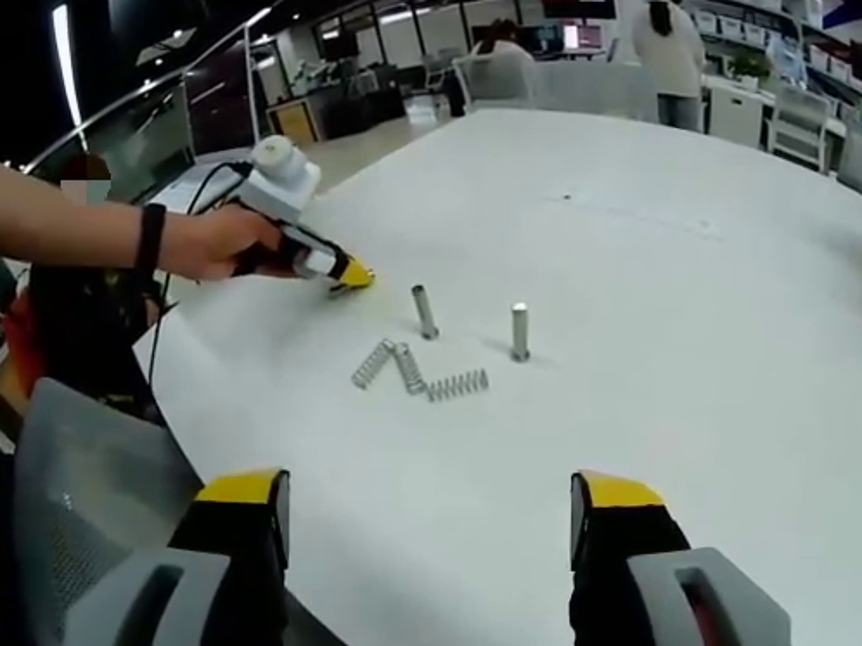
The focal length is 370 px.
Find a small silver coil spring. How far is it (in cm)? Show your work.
Position in the image: (475, 380)
Endpoints: (428, 392), (488, 378)
Size in the image = sqrt((488 - 428)^2 + (392 - 378)^2) = 62 px
Actual size ≈ 5.1 cm
Distance = focal length * actual size / size in the image = 370 * 5.1 / 62 = 30.4 cm
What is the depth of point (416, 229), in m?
0.522
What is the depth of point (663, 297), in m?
0.323
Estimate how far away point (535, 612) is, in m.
0.160
